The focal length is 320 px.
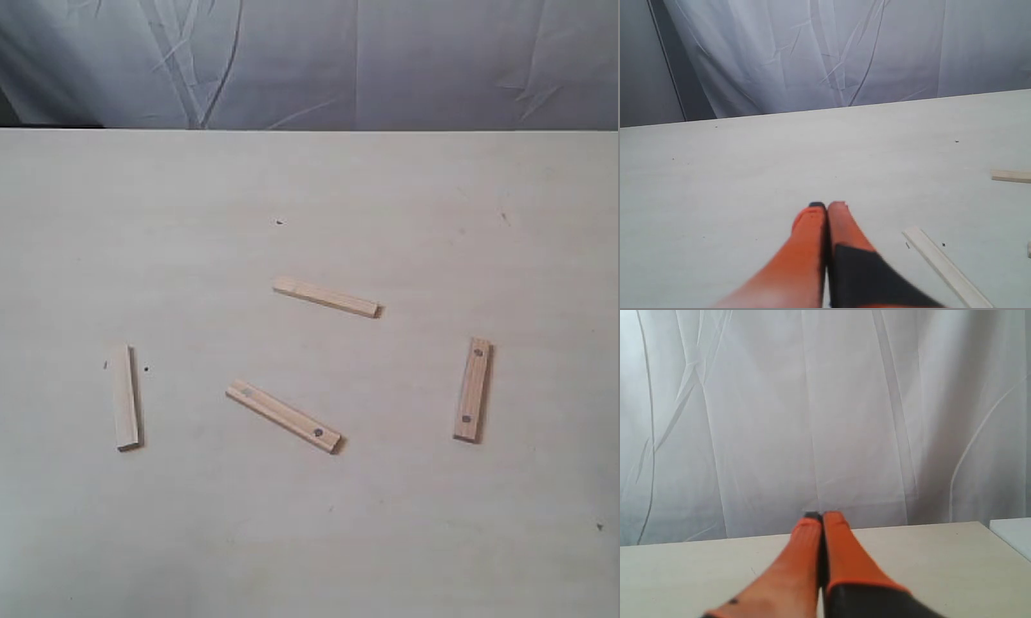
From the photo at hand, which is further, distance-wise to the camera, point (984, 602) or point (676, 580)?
point (676, 580)

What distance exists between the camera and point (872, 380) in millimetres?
747

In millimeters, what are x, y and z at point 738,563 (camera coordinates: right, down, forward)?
(-163, 213, 600)

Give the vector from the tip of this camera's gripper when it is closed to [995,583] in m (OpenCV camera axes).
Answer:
(0.265, 0.174, 0.374)

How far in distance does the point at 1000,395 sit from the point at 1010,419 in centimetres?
6.5

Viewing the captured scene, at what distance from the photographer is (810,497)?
0.809 meters

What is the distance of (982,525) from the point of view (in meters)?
0.688

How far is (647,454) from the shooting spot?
2.616 ft

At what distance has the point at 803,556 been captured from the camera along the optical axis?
8.4cm

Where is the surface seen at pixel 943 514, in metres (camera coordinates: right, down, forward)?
(0.303, 0.164, 0.810)

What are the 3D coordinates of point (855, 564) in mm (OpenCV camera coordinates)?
(8, 29, 81)

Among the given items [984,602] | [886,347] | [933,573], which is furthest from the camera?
[886,347]

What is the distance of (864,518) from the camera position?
2.680ft

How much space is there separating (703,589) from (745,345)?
51.9 cm

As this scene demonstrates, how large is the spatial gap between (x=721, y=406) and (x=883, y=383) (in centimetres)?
39.4

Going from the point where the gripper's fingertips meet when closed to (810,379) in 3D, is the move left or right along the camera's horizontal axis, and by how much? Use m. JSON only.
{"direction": "left", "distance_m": 0.033}

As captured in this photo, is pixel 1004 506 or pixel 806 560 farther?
pixel 1004 506

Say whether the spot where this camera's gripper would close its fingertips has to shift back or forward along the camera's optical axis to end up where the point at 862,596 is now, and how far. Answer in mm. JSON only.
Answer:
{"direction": "back", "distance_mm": 54}

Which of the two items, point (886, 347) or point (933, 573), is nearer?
point (933, 573)

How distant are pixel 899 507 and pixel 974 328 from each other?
45.4 centimetres

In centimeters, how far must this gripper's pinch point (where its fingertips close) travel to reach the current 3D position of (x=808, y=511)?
71.0

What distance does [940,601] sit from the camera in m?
0.463

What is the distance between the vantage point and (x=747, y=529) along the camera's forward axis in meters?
0.833

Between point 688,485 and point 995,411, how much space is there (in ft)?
2.534

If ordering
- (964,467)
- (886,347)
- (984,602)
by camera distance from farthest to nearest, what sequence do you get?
1. (964,467)
2. (886,347)
3. (984,602)

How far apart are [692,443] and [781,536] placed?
323mm

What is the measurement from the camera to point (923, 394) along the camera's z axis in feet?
2.463
